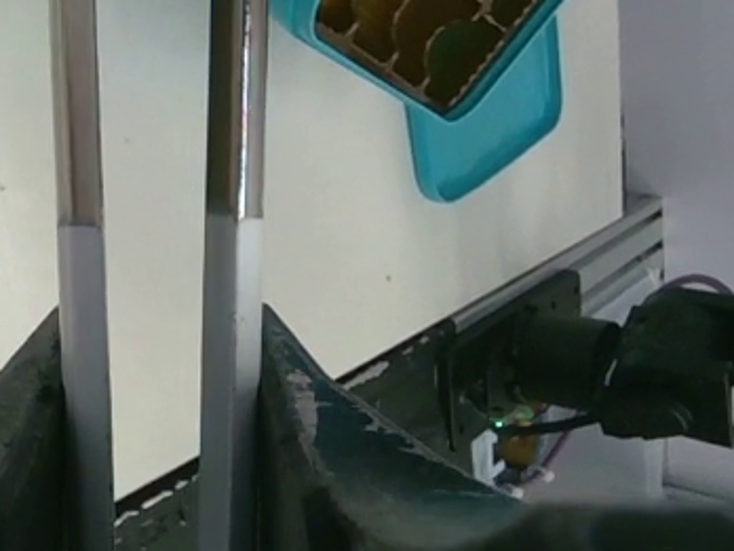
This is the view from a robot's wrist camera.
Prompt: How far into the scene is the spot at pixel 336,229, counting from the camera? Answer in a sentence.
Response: Along the camera's viewing axis, the spot at pixel 336,229 is 49.7 centimetres out.

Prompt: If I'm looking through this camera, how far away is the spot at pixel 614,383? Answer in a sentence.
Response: Judging by eye, the spot at pixel 614,383 is 60.9 centimetres from the camera.

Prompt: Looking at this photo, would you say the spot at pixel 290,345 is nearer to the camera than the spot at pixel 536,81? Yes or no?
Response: yes

